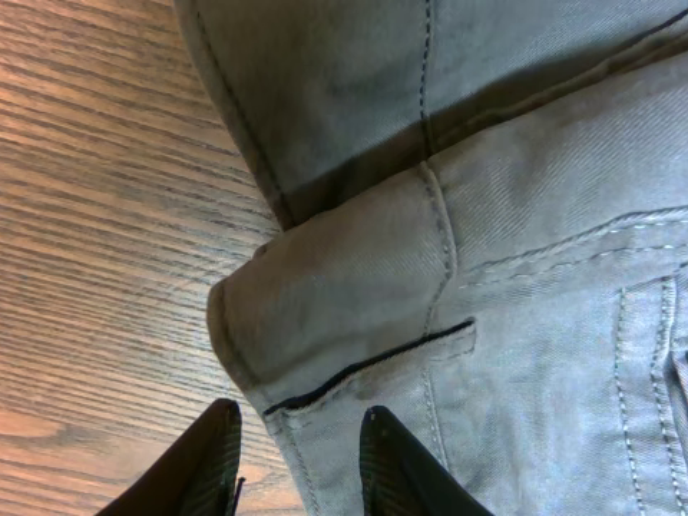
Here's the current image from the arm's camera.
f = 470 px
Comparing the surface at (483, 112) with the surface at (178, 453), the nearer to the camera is the surface at (178, 453).
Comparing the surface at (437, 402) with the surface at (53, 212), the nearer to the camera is the surface at (53, 212).
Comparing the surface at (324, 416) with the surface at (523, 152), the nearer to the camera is the surface at (523, 152).
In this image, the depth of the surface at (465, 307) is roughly 12.2 cm.
